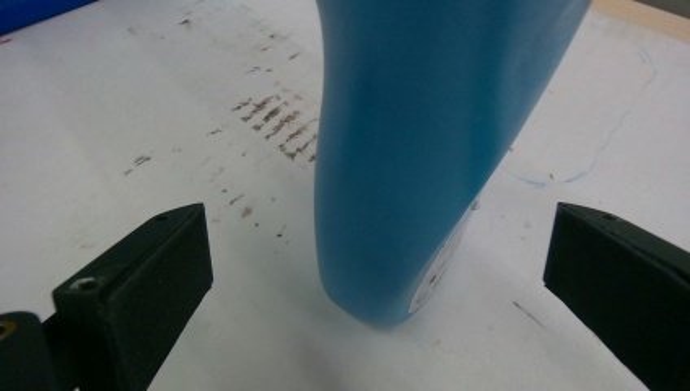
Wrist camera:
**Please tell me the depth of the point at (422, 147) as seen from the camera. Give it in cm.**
7.2 centimetres.

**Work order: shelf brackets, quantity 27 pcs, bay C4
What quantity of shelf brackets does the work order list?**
27 pcs

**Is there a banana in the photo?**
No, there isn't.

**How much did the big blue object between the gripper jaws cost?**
I can't tell its price from the photo.

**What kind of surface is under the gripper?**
A white, scuffed and marked surface

